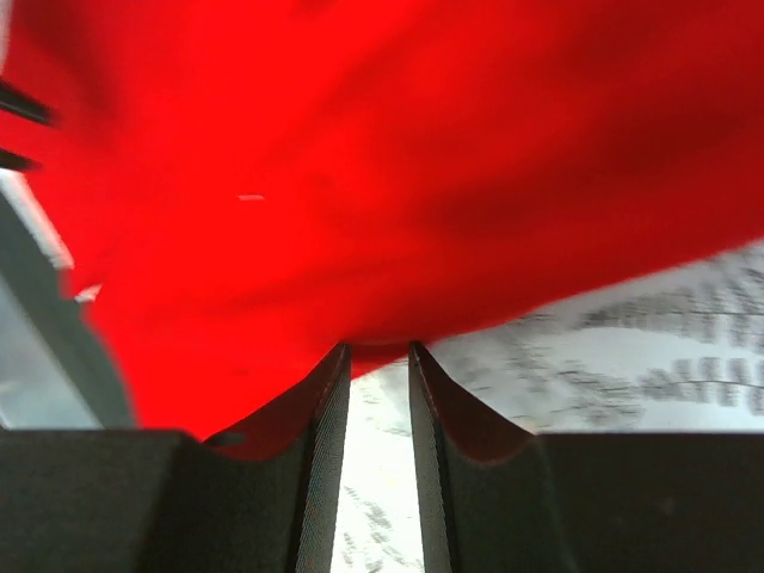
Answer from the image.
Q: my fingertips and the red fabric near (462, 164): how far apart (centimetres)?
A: 6
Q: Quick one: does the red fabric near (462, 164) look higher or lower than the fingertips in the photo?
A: higher
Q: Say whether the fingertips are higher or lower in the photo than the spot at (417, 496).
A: higher
